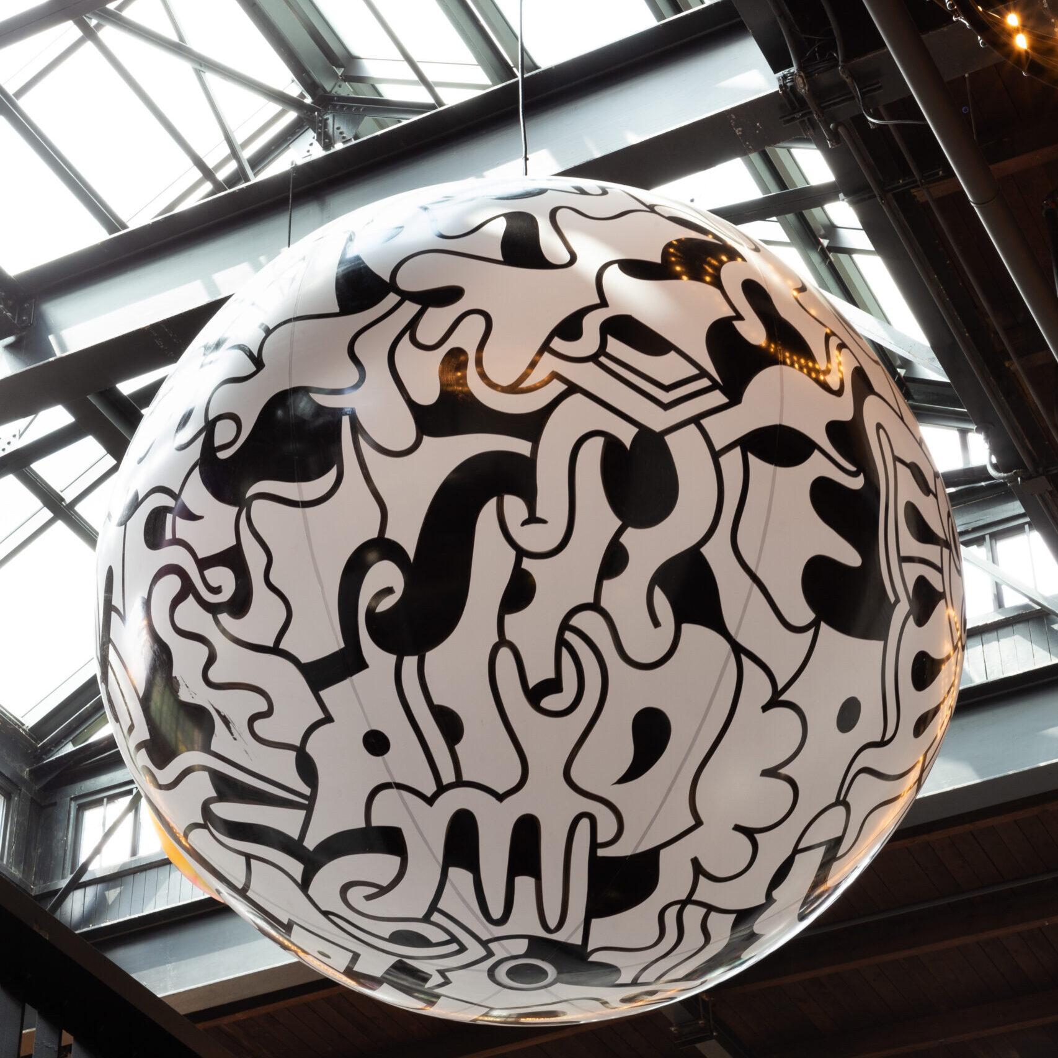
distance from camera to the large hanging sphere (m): 4.8
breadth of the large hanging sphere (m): 2.0
